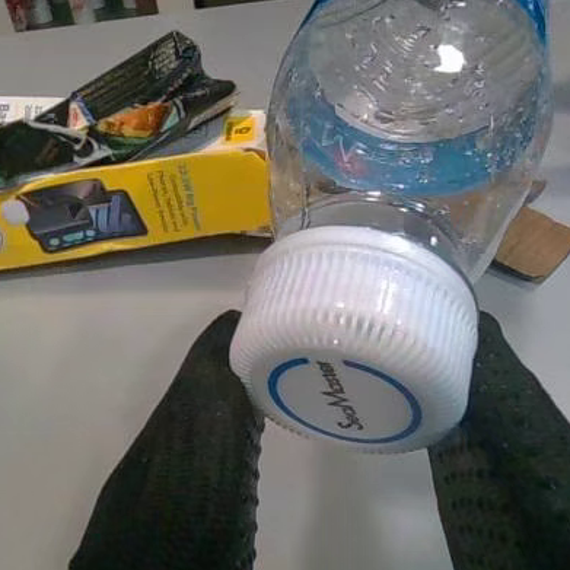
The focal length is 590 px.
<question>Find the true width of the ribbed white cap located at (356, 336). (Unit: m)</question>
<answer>0.03 m.</answer>
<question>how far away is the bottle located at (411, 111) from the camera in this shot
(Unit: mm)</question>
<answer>100 mm.</answer>
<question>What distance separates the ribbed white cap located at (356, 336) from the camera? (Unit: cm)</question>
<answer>6 cm.</answer>
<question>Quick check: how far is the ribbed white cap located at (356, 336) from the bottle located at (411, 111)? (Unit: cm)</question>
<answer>5 cm.</answer>
